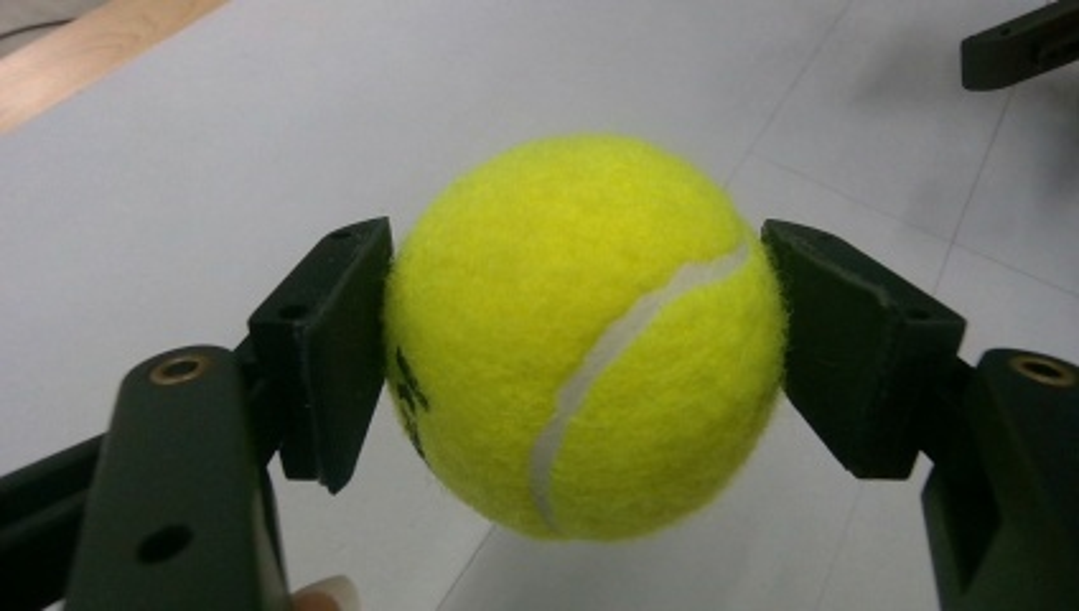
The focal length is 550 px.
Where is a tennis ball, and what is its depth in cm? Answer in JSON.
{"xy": [586, 324], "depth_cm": 7.2}
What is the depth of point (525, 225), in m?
0.077
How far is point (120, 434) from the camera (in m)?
0.061
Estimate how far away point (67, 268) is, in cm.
22.4
